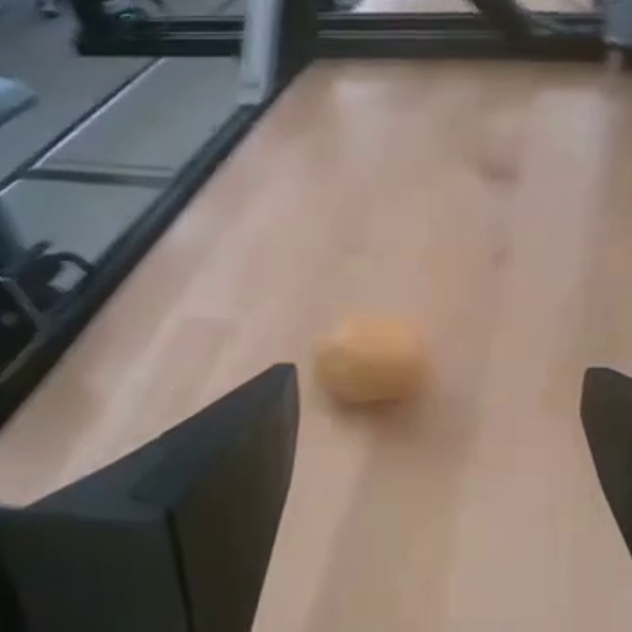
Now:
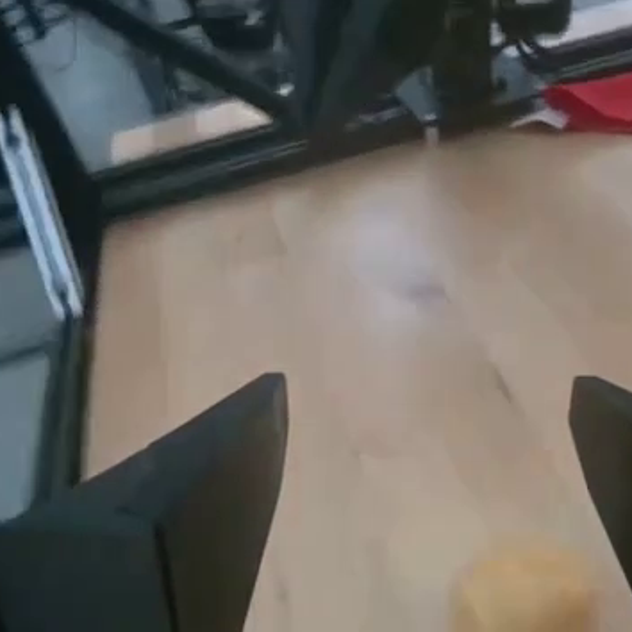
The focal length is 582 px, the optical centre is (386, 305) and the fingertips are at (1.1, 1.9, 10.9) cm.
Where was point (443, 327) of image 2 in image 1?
[492, 205]
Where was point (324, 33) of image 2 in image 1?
out of view
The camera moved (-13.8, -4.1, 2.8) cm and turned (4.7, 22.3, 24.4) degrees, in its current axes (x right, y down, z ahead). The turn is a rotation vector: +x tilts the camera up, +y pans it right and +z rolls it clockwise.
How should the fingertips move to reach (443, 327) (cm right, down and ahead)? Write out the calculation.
In image 1: (492, 205)
Lens distortion: small
Without the rotation = (492, 205) rotated by (-4.7, -22.3, -24.4) degrees = (228, 265)
Parallax in x = 228 - 443 = -215 px
Pixels from centre = 228 - 386 = -158 px
Depth = (focal length × move right - pixels from centre × move ahead) / parallax = (582 × (-13.8) - (-158) × 2.8) / (-215) = (-8031.6 - (-442.4)) / (-215) = -7589.2 / (-215) = 35.3 cm
Right of the camera = (x - centre x) × depth / focal length = (443 - 386) × 35.3 / 582 = 3.5 cm
Down from the camera = (y - centre y) × depth / focal length = (327 - 305) × 35.3 / 582 = 1.3 cm
From the fingertips = (right, down, depth) - fingertips = (3.5, 1.3, 35.3) - (1.1, 1.9, 10.9) = (2.4, -0.6, 24.4) cm
Between the fingers? no
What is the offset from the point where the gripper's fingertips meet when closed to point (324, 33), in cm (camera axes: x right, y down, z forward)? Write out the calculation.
In image 1: out of view, so can't triangulate
Estimated depth ≈ 23.5 cm
Right of the camera = (x - centre x) × depth / focal length = (324 - 386) × 23.5 / 582 = -2.5 cm
Down from the camera = (y - centre y) × depth / focal length = (33 - 305) × 23.5 / 582 = -11.0 cm
From the fingertips = (right, down, depth) - fingertips = (-2.5, -11.0, 23.5) - (1.1, 1.9, 10.9) = (-3.6, -12.9, 12.6) cm
Between the fingers? no
